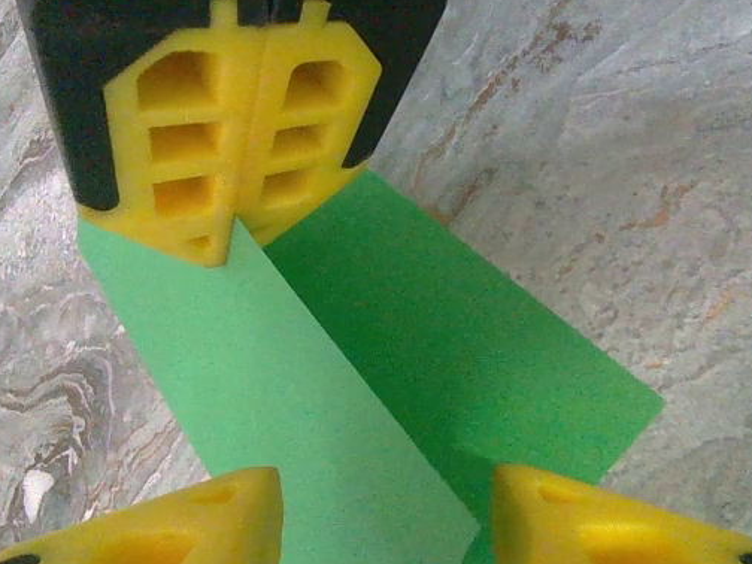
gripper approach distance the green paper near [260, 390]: 0.8 inches
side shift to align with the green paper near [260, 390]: left: 0.9 inches
